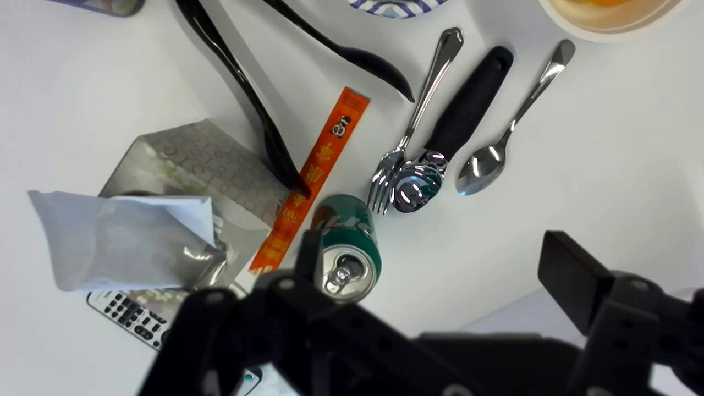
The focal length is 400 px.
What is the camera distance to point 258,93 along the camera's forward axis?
1.314 feet

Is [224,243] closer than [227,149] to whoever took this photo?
Yes

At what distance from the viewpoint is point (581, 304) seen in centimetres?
13.1

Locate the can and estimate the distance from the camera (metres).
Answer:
(352, 234), 0.327 metres

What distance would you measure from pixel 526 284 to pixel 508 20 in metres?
0.291

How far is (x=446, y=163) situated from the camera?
40.1 centimetres

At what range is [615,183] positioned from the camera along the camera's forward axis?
0.438 meters

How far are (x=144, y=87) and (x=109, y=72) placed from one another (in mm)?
34

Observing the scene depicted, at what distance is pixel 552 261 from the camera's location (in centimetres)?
15.0

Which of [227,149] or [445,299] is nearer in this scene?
[227,149]

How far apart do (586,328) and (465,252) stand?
33.3 cm

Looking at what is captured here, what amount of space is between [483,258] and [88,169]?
436 mm

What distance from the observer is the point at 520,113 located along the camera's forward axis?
0.408 meters

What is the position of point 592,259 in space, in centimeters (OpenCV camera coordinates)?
(7.7, 1.9, 13.1)

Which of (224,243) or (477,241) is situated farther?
(477,241)

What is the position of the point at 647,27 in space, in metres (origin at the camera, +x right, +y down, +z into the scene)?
(0.236, -0.140, 0.327)

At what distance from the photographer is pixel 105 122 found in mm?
405

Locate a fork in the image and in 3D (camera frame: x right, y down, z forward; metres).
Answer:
[421,112], at (0.066, -0.088, 0.407)

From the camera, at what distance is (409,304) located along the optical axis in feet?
1.580
